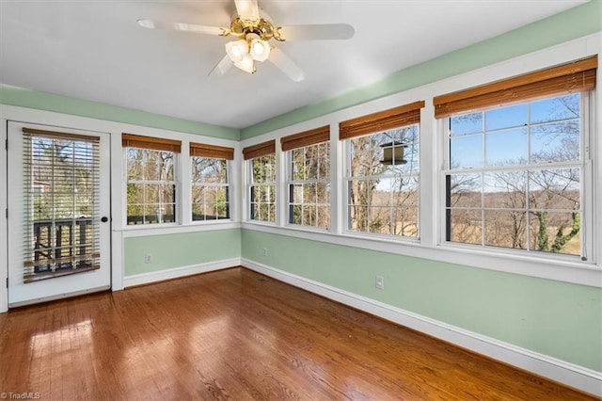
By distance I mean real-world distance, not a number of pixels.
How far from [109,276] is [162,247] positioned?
725mm

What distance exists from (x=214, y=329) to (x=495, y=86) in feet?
10.3

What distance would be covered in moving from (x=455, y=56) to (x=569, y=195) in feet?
4.48

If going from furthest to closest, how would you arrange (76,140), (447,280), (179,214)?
1. (179,214)
2. (76,140)
3. (447,280)

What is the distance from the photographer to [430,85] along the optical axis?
97.6 inches

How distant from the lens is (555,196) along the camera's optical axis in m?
1.95

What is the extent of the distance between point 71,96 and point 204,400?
147 inches

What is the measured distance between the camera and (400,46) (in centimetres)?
226

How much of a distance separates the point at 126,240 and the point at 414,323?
12.3 feet

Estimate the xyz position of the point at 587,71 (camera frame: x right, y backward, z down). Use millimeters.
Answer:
(1826, -1762, -825)

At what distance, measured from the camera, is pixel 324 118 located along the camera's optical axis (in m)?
3.42

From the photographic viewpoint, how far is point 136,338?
2.45 metres

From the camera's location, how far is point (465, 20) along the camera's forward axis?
1921 mm

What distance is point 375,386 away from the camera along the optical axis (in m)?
1.83

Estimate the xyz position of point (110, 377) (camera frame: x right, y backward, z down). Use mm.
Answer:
(-1321, -1916, 1229)

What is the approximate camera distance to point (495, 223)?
2.22m

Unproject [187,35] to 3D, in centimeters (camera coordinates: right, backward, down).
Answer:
(-85, -208, -124)

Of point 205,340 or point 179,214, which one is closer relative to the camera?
point 205,340

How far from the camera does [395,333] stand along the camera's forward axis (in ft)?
8.29

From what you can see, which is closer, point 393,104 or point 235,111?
point 393,104

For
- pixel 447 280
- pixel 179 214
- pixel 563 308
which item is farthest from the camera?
pixel 179 214

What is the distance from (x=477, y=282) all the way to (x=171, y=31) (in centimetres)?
303

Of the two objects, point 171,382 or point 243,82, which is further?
point 243,82
